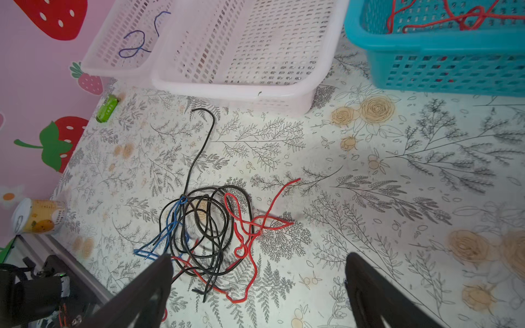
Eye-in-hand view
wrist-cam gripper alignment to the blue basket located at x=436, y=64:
Right 16.6 centimetres and up 8.5 centimetres
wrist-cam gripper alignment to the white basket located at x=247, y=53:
Left 1.9 centimetres and up 9.8 centimetres
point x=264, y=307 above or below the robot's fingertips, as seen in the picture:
Below
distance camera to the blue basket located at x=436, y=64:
16.9 centimetres
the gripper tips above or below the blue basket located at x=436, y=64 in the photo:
Below
